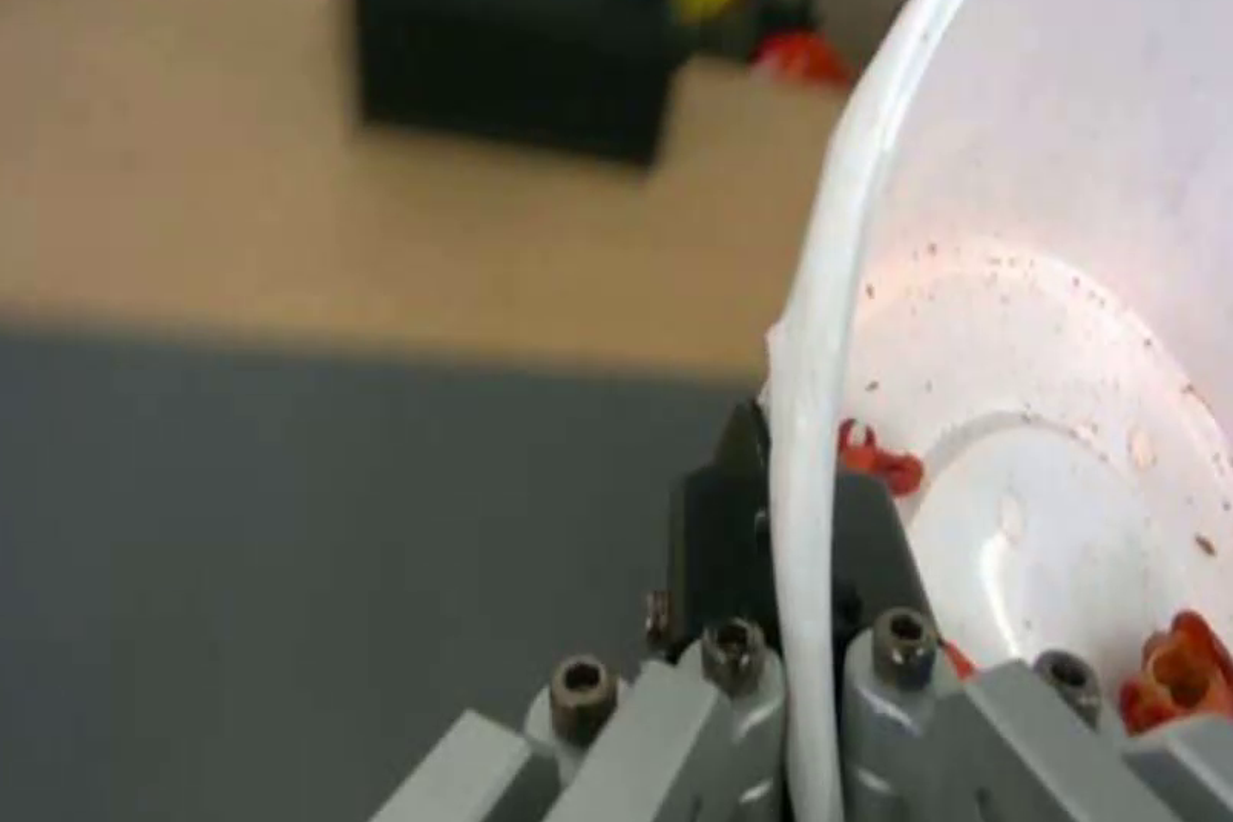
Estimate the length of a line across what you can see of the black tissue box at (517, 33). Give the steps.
True size ≈ 19.8 cm
Endpoints: (355, 31), (677, 35)
Size in pixels = √((677 - 355)² + (35 - 31)²) = 322 px
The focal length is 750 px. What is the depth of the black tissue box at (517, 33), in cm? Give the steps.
Distance from the camera = focal length × true size / size in pixels = 750 × 19.8 / 322 = 46.1 cm
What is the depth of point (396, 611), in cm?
35.8
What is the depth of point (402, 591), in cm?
36.4
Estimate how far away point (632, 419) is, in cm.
44.6
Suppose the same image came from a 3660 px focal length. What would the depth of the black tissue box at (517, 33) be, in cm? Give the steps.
Distance from the camera = focal length × true size / size in pixels = 3660 × 19.8 / 322 = 225.1 cm
